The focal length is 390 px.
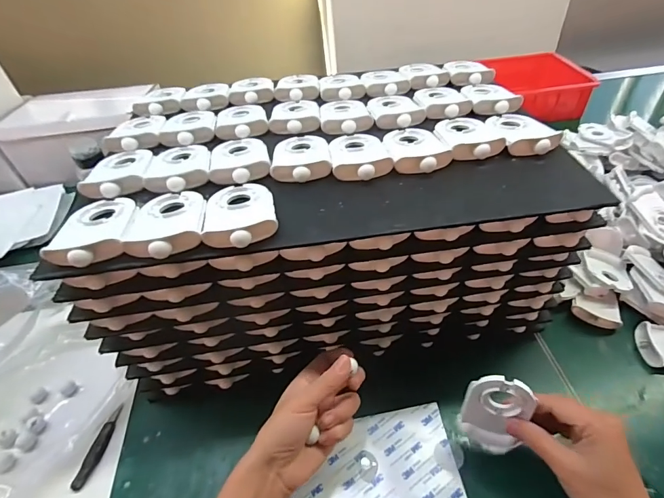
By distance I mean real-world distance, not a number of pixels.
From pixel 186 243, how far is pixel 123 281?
7.3 cm

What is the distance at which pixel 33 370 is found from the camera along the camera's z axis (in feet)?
1.715

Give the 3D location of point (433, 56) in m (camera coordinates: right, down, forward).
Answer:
(0.360, -0.675, 1.334)

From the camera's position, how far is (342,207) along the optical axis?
35.0 centimetres

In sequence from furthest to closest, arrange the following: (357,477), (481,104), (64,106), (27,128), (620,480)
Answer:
(64,106), (27,128), (481,104), (357,477), (620,480)

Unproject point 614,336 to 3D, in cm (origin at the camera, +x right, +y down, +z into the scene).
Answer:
(35.9, 11.1, 46.4)

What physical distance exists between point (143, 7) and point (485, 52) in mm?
1215

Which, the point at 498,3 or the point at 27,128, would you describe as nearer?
the point at 27,128

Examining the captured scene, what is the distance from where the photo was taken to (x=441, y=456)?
0.387 meters

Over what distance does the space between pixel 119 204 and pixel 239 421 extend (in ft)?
0.858

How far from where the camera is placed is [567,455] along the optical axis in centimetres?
30.5

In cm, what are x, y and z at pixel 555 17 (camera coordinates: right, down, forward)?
(72.9, -75.3, 120.8)

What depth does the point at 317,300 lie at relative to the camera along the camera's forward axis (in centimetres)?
37.6

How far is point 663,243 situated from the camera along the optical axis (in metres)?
0.508

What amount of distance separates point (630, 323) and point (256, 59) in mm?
1597

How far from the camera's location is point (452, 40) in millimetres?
1296

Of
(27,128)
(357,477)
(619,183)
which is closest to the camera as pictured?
(357,477)

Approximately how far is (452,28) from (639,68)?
608 mm

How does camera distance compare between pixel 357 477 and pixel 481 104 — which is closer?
pixel 357 477

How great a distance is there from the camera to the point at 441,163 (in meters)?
0.370

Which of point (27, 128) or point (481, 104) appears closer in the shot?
point (481, 104)

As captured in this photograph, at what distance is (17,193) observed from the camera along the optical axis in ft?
2.615

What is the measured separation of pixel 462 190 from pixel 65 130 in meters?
0.741
